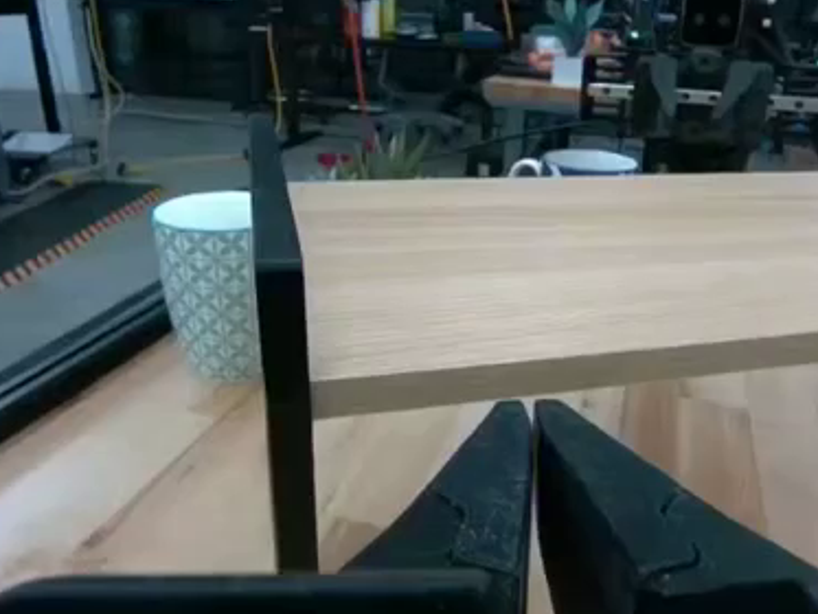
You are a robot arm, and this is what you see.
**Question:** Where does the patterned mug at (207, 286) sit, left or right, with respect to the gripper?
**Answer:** Left.

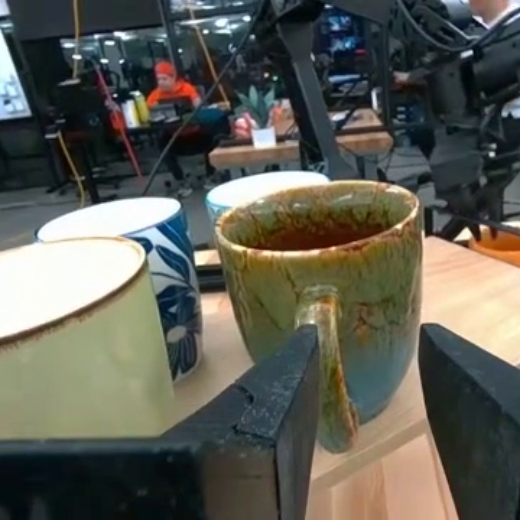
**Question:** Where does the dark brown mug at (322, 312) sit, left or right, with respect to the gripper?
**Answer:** Left.

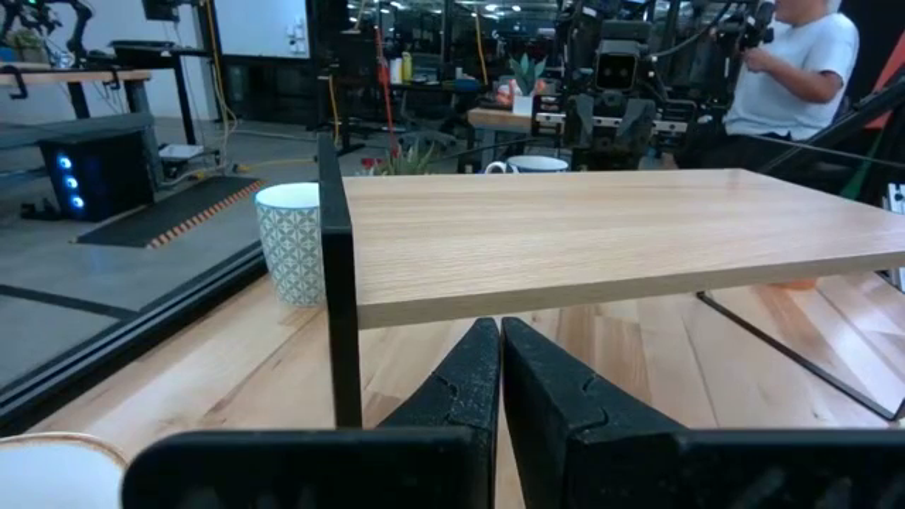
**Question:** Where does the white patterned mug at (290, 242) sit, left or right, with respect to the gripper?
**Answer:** Left.

